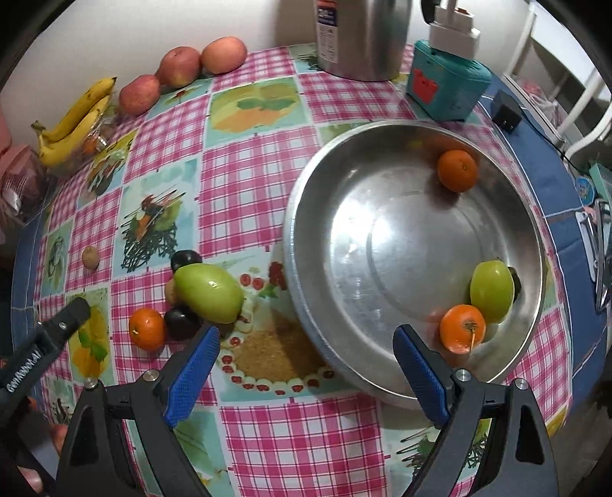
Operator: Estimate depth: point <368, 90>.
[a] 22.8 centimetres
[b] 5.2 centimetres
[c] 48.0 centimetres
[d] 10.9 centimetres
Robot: a
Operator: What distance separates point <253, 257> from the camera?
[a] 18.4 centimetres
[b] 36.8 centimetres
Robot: a
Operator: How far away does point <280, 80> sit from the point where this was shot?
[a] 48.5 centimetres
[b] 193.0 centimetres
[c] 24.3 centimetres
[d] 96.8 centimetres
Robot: c
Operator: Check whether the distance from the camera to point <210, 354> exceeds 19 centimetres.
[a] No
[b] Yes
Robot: a
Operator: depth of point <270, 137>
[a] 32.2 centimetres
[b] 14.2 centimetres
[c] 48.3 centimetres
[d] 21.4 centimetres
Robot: d
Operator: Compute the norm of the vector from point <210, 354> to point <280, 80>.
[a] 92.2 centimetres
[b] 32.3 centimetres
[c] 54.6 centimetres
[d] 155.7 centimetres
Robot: b
